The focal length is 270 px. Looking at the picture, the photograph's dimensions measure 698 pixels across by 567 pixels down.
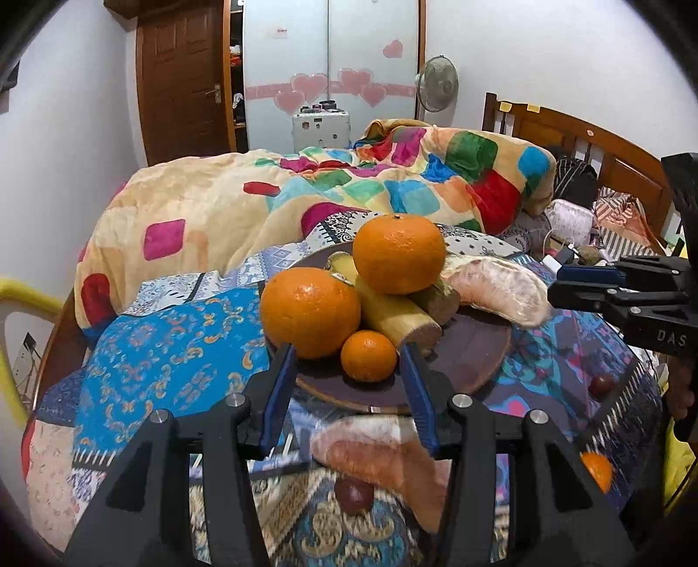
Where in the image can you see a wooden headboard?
(588,144)

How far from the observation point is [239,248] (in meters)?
0.411

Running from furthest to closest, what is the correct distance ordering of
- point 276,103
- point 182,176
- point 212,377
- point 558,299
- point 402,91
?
point 402,91
point 276,103
point 182,176
point 212,377
point 558,299

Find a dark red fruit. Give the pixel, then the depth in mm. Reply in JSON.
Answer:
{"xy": [354, 495], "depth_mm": 102}

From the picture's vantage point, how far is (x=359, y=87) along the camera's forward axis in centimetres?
164.3

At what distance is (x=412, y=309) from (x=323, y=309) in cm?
5.8

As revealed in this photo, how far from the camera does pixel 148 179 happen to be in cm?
48.2

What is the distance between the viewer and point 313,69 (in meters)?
1.471

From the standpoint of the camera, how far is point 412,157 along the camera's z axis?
0.778 metres

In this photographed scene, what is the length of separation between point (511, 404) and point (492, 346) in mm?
45

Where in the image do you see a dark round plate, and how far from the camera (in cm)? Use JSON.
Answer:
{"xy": [471, 362], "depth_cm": 16.3}

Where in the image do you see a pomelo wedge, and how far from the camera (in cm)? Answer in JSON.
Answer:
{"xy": [497, 292], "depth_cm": 18.4}

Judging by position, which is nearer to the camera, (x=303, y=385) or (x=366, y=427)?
(x=366, y=427)

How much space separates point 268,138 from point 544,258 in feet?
6.061

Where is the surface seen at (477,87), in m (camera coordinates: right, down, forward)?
(0.842, -1.286, 1.287)

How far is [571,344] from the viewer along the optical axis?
0.582 ft

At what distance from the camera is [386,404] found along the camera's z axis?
13.6 centimetres

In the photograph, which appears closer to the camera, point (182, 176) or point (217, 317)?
point (217, 317)

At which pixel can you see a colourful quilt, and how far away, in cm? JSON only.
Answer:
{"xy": [349, 192], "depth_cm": 54.2}

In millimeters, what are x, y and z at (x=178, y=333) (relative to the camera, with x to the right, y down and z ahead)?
(-152, 46, 200)

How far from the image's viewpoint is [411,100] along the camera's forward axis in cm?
180.5

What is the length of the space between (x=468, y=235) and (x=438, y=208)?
0.702 ft
